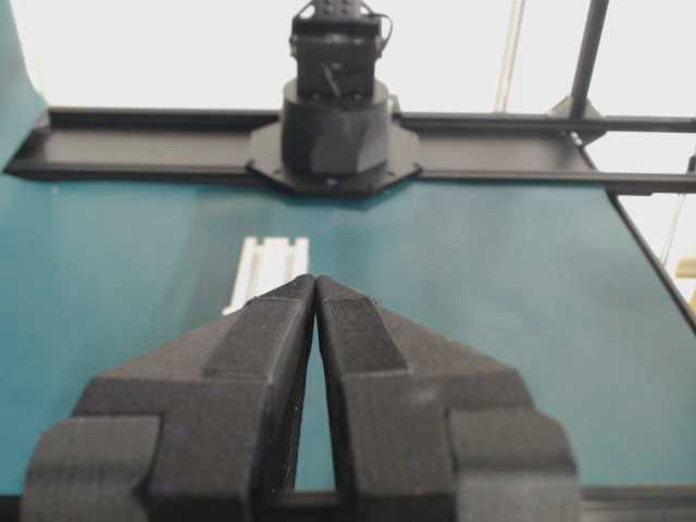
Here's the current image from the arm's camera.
Find the real distance, not the image one, between pixel (409, 100) and pixel (455, 444). [cm] Answer in JSON.
Answer:
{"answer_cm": 119.0}
Tell me how far into the scene pixel (60, 76) sits, measured from the camera. [cm] Answer in JSON.
Answer:
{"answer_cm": 115.9}
How far does the camera sit from pixel (235, 223)? [cm] Answer in JSON.
Answer:
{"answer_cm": 74.9}
What's the camera depth reading for pixel (670, 181)? [cm] Answer in JSON.
Answer:
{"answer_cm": 83.8}
